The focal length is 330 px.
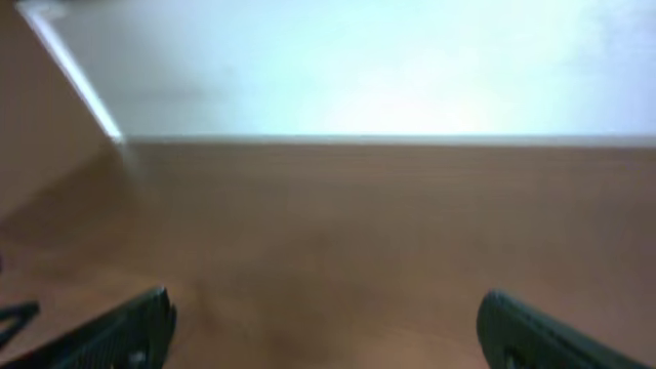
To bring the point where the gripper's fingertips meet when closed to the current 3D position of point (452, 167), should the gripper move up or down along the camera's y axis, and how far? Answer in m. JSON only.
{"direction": "up", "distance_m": 0.062}

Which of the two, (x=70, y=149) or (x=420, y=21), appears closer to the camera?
(x=420, y=21)

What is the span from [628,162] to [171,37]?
893 millimetres

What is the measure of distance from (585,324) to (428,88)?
0.433 meters

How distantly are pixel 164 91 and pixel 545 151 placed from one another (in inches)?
33.84

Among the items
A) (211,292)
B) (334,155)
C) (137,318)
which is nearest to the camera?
(137,318)

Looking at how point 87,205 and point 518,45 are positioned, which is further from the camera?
point 87,205

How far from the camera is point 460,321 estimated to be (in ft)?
1.197

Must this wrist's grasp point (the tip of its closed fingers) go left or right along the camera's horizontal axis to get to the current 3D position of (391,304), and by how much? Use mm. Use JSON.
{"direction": "right", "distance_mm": 79}

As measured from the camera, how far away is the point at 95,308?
1.611ft

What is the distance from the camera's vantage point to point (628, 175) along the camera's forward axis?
1.583 ft

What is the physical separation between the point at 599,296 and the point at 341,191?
37.3cm

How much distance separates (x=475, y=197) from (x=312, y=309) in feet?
0.982

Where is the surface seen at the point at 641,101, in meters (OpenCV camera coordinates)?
(0.497, -0.128, 0.518)

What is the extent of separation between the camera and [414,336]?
36.2 centimetres

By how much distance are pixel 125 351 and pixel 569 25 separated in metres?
0.641

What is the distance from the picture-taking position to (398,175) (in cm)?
59.6

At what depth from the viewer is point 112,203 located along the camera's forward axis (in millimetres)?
725

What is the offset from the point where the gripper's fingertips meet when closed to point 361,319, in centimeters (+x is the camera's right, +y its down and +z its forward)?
(4.3, 12.6, 29.7)

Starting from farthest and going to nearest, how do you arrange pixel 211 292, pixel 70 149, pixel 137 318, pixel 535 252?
pixel 70 149, pixel 211 292, pixel 535 252, pixel 137 318

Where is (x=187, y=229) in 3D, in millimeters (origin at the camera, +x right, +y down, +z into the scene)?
(-249, 83, 599)

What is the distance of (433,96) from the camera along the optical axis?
0.624 m

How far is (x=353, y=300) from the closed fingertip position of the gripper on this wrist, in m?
0.340

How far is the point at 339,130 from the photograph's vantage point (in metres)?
0.742

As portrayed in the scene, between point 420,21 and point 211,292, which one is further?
point 420,21

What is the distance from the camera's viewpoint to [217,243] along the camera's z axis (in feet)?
1.807

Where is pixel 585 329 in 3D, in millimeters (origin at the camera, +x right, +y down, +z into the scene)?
(262, 147, 331)
